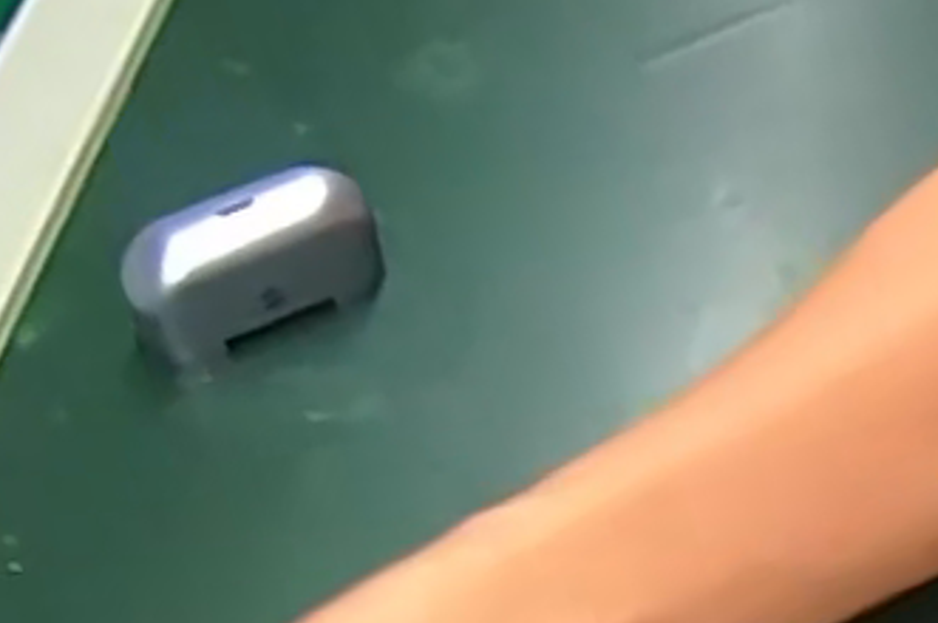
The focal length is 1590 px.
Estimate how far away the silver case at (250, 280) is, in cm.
37.5
